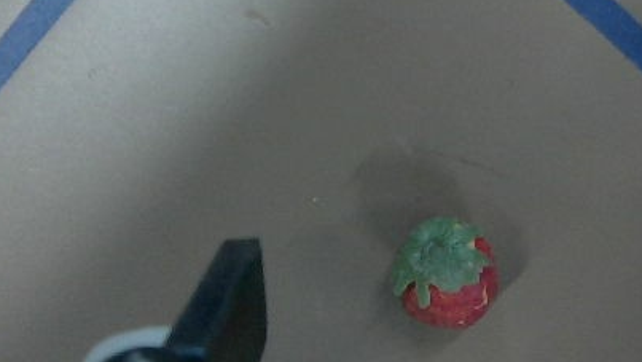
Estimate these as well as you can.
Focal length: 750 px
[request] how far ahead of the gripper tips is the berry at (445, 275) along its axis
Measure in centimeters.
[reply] 5.6 centimeters.
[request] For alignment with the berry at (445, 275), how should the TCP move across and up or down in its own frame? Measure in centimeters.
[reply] 0.8 centimeters to the left / 3.2 centimeters down.
